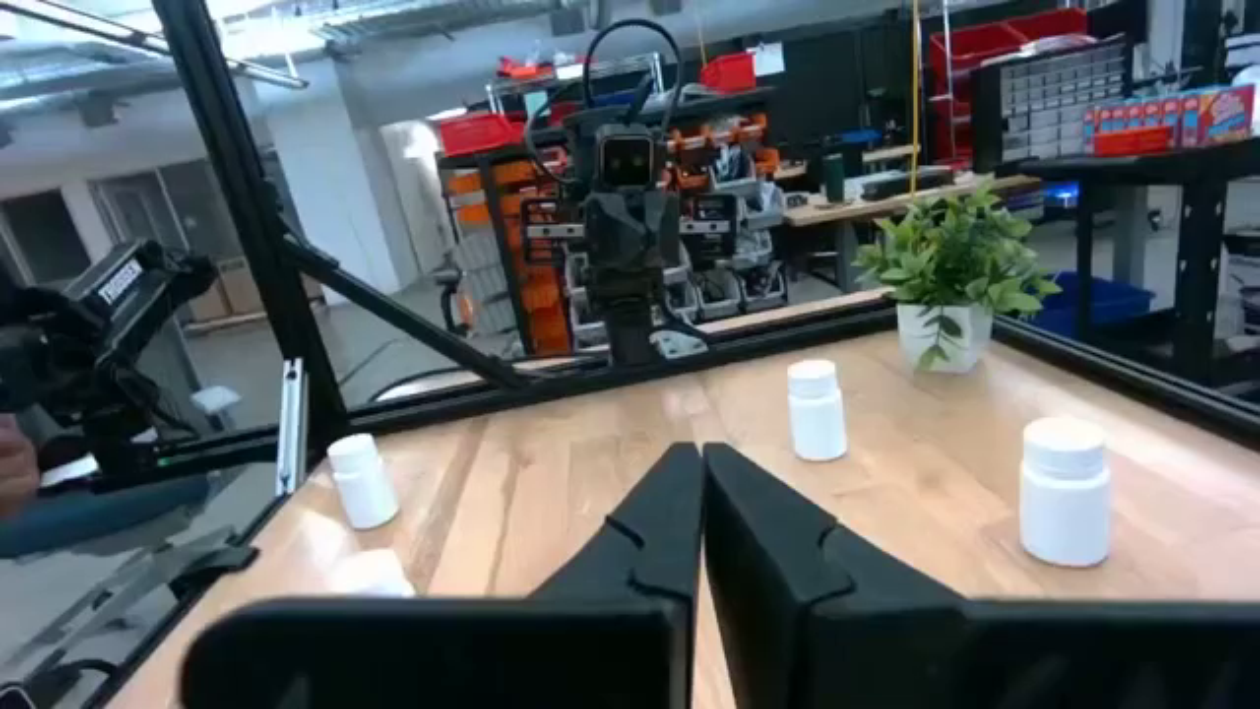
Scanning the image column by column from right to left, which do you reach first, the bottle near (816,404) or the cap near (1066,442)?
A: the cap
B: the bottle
A

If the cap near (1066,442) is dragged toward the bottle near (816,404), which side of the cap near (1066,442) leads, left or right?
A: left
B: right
A

